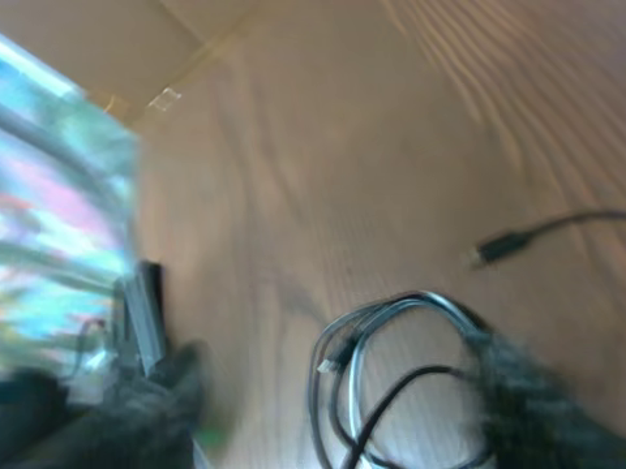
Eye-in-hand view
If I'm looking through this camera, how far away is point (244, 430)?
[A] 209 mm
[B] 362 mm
B
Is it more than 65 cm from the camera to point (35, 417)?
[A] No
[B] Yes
A
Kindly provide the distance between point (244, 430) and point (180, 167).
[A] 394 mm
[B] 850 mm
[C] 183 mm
A
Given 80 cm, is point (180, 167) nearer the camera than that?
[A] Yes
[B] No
A
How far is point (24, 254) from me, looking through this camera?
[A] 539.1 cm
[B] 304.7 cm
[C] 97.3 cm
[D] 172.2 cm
C
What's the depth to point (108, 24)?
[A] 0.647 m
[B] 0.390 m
A
